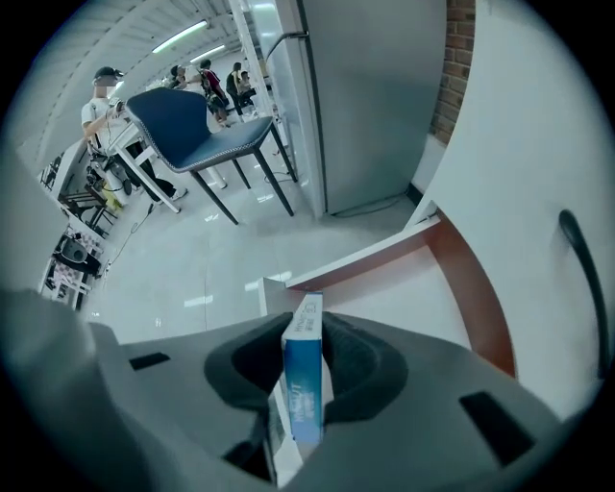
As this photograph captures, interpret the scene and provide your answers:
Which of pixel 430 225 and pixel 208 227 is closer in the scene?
pixel 430 225

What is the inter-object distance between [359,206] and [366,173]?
0.222 m

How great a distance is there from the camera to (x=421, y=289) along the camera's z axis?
0.236 metres

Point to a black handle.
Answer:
[593,282]

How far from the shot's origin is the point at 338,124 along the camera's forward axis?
351 mm

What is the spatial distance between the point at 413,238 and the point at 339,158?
0.387 m

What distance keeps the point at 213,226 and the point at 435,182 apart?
1050 mm

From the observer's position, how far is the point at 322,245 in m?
0.659

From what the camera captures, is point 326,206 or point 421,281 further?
point 326,206

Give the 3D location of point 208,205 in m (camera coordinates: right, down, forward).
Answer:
(-0.770, -0.315, 0.989)

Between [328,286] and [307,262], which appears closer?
[328,286]

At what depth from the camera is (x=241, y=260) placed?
0.688 metres

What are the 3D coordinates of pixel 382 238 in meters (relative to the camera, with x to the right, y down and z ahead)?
(0.354, -0.030, 0.627)

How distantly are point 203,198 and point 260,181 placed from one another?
55.2 cm

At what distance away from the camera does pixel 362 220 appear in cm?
69.2

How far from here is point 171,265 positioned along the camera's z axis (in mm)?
759

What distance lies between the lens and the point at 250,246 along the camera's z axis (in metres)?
0.724

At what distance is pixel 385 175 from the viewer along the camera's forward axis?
56.9cm
